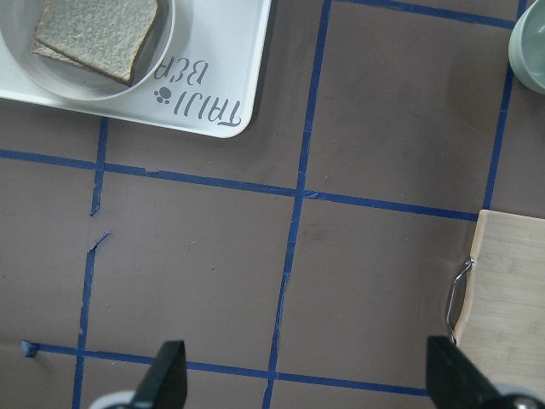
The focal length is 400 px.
[INFO] offset to the bread @ (100, 34), gripper frame: Left: 7.9 in, then up: 8.3 in, then forward: 11.5 in
